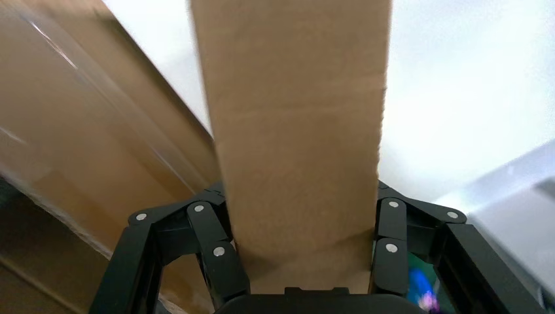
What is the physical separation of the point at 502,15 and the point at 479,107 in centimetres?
9.4

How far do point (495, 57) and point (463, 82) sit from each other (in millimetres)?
38

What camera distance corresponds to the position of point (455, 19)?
0.909 feet

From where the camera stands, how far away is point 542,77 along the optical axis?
30.9 centimetres

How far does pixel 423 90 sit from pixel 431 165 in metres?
0.100

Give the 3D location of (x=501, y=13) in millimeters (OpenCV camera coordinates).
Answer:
(219, -145, 277)

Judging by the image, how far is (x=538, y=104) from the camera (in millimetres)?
324

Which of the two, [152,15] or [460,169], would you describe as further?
[460,169]

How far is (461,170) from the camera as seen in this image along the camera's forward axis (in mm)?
358

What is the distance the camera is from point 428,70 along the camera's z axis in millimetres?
299

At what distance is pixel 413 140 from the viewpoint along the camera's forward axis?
0.335 meters

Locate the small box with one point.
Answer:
(297, 118)

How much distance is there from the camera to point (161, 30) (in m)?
0.264

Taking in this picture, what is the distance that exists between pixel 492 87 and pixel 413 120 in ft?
0.296

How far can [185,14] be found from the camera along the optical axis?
0.849 feet

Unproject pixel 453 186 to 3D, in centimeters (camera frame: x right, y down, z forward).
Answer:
(22.8, 3.3, 36.8)
